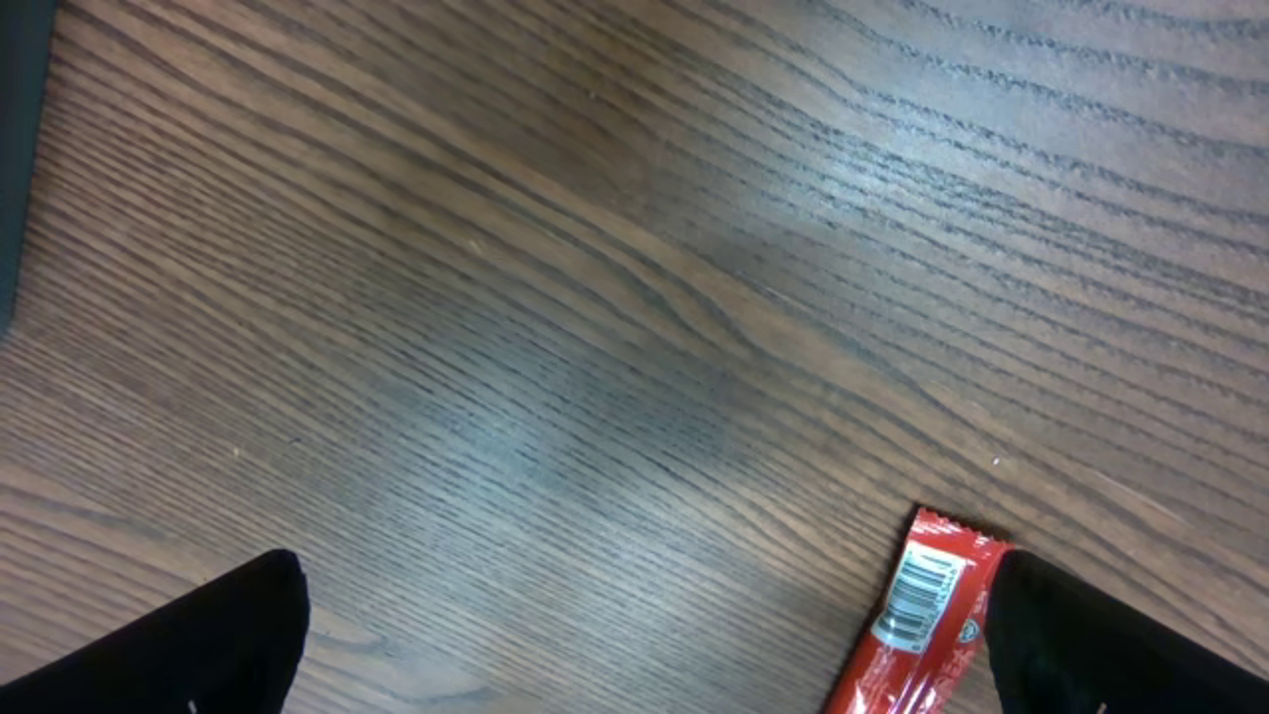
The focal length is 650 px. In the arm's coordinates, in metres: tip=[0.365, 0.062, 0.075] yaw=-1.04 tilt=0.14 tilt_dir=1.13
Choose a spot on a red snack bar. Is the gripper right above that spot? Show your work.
Red snack bar: at (909, 661)
Where the gripper would land: (658, 383)
Gap right in the picture ~ 0.079 m
Gap up in the picture ~ -0.089 m
Picture right, in the arm's axes = (cos(yaw), sin(yaw)) = (cos(-1.04), sin(-1.04)) = (0.506, -0.862)
Picture up, in the arm's axes = (-sin(yaw), cos(yaw)) = (0.862, 0.506)
Move = gap right * picture right + gap up * picture up = 0.079 * (0.506, -0.862) + (-0.089) * (0.862, 0.506) = (-0.037, -0.113) m
Target = tip + move = (0.365, 0.062) + (-0.037, -0.113) = (0.328, -0.051) m
Length of the move = sqrt((-0.037)**2 + (-0.113)**2) = 0.119 m
Lined up (within 0.02 m)? 0.119 >= 0.02, so no
